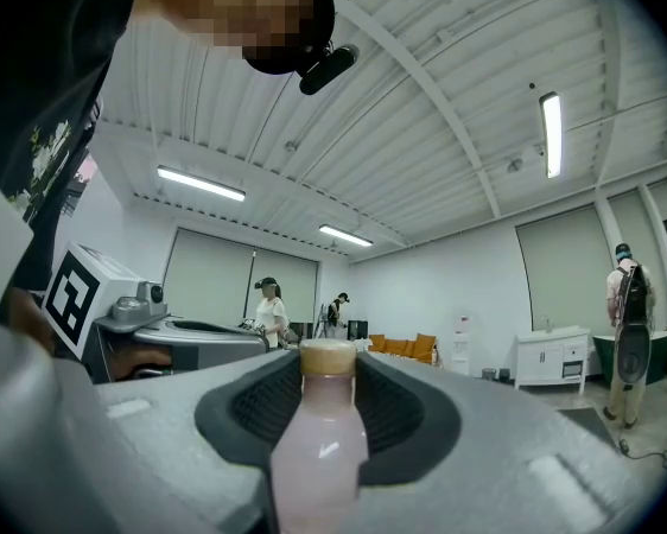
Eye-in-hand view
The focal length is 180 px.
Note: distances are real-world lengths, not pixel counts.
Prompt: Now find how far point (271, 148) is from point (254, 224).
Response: 2.40m

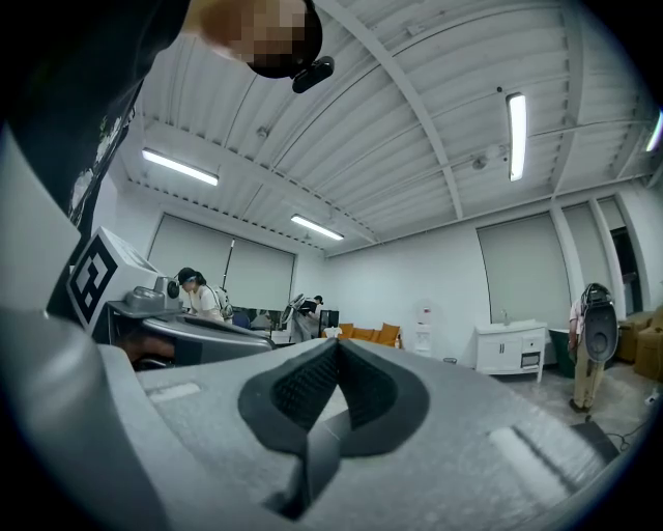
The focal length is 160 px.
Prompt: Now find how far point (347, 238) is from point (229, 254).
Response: 3.40m

